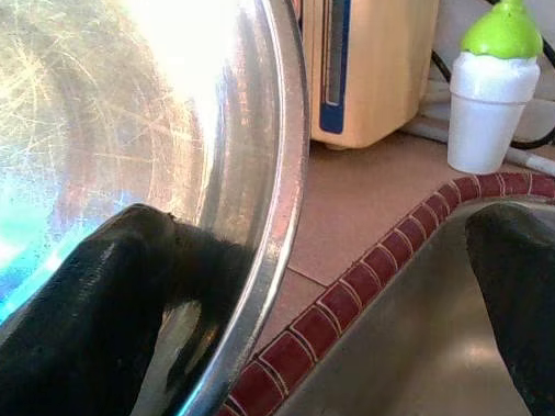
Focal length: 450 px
How far does the camera sit from point 120,127, in centimeters?

~11.4 cm

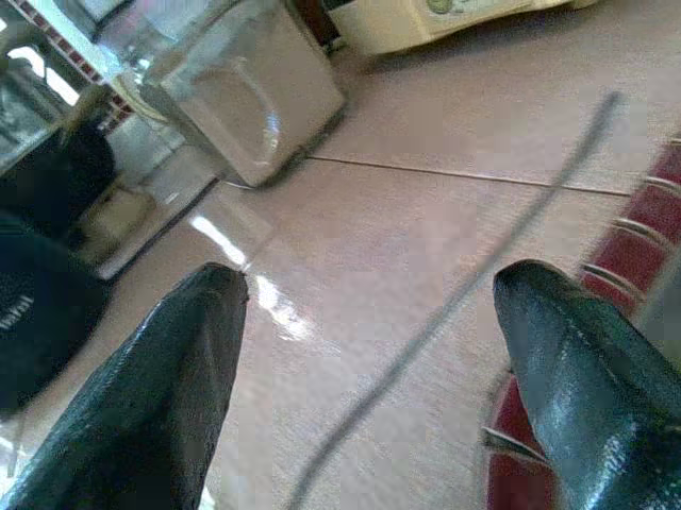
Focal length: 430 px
How far does the camera sit from the thin dark rod @ 454,301, in centimeters?

~15.3 cm

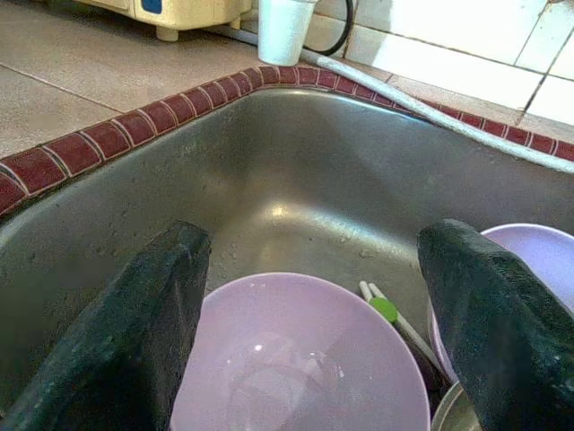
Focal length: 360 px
How far does the camera sit from point 11,260, in centimeters?

~13.7 cm

